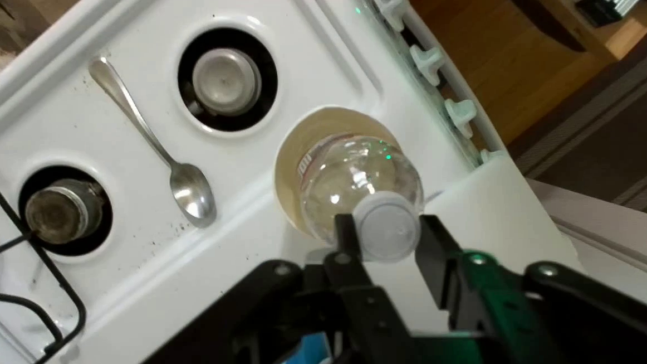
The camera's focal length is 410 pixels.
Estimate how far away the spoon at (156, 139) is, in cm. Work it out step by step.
True size ~ 19.9 cm
Endpoints: (101, 57), (212, 221)
Size in the image = sqrt((212 - 101)**2 + (221 - 57)**2) = 198 px
Distance from the camera = focal length * true size / size in the image = 410 * 19.9 / 198 = 41.2 cm
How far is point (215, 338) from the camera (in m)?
0.092
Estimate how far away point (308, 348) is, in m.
0.432
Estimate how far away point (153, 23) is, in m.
0.404
